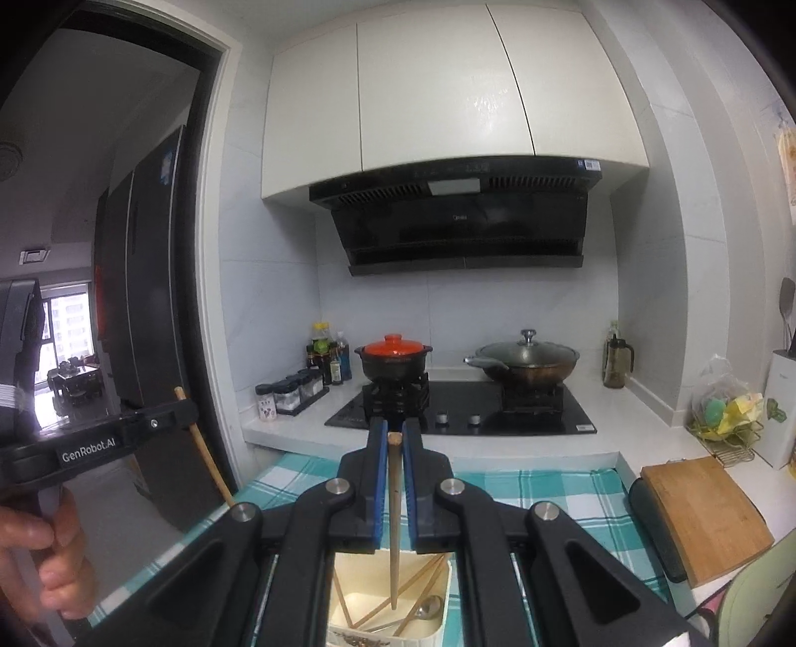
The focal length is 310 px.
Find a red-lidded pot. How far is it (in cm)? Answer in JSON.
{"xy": [396, 358], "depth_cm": 90.3}
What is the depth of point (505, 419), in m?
0.786
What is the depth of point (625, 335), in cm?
90.3
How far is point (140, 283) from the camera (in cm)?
83.2
